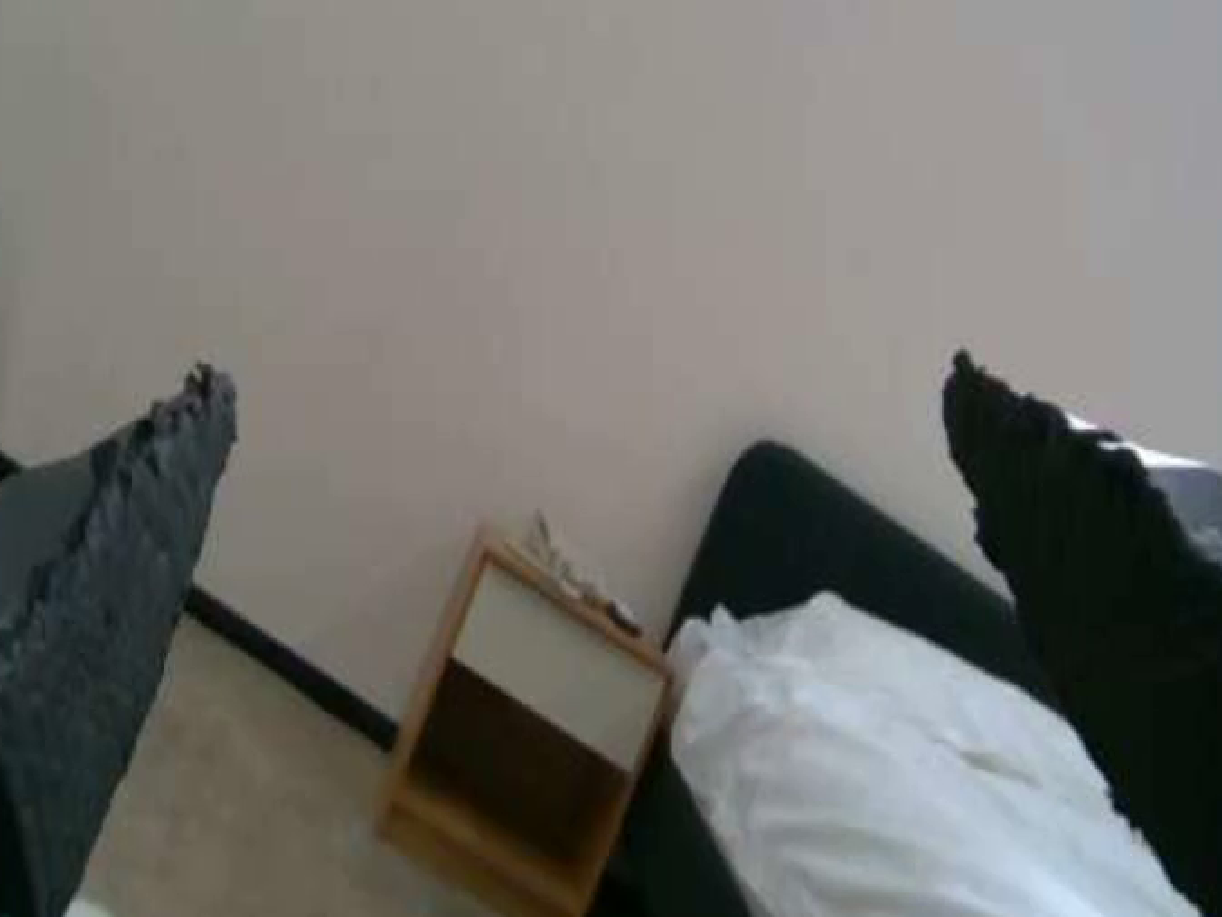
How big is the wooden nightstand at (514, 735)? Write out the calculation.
Physical size ≈ 41.2 cm
Edges: (413, 697), (633, 780)
Apparent size = √((633 - 413)² + (780 - 697)²) = 235 px
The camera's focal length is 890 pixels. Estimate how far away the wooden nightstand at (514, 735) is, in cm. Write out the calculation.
Distance = focal length · physical size / apparent size = 890 · 41.2 / 235 = 156.0 cm
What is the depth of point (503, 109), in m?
1.899
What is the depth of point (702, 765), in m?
1.366
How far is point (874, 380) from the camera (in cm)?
192.0
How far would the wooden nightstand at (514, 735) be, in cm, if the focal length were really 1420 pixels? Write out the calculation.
Distance = focal length · physical size / apparent size = 1420 · 41.2 / 235 = 249.0 cm
